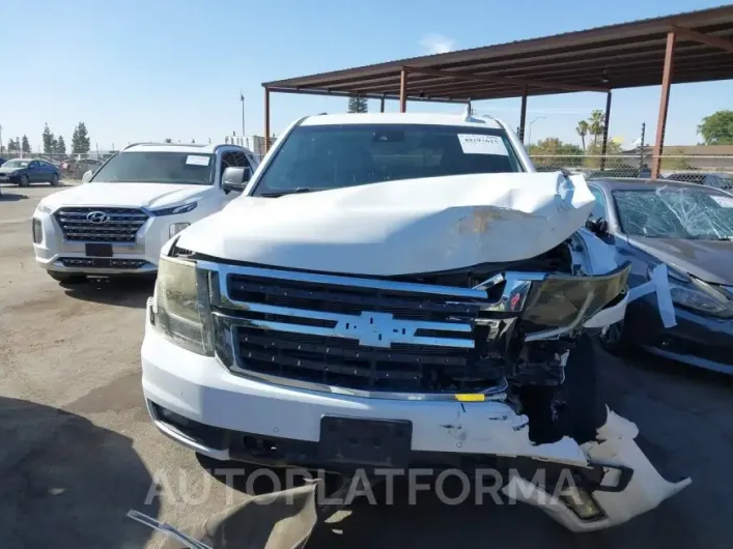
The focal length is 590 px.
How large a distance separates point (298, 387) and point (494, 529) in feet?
4.03

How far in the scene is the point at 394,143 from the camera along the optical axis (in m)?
4.06

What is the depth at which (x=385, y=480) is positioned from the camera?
2.60m

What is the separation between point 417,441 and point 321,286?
682 mm

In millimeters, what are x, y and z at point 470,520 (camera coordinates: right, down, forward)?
(491, 1166, 2815)

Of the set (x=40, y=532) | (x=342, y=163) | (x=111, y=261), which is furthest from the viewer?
(x=111, y=261)

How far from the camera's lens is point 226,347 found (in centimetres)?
236

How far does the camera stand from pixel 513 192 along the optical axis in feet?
8.55

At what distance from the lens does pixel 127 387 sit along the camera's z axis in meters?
4.21

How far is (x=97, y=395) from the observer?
4066 mm

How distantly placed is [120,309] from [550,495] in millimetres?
5151

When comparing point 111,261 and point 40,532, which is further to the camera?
point 111,261

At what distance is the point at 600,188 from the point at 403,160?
2.96 m

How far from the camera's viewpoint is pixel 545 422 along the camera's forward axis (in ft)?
8.07

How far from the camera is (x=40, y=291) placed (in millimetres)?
7026

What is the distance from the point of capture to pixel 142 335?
5.42 m

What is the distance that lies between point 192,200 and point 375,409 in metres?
5.43

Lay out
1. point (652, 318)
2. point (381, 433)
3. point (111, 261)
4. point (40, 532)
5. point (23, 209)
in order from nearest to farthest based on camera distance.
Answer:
1. point (381, 433)
2. point (40, 532)
3. point (652, 318)
4. point (111, 261)
5. point (23, 209)

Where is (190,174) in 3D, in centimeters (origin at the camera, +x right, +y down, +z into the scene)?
(-237, -134, 797)

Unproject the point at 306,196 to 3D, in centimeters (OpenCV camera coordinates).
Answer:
(-31, -41, 308)

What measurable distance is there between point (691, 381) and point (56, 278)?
686cm

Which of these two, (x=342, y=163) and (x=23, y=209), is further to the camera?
(x=23, y=209)

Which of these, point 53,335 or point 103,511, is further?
point 53,335
